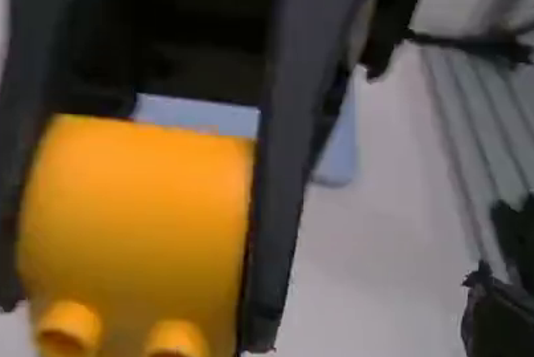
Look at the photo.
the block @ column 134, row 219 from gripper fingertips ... 3 cm
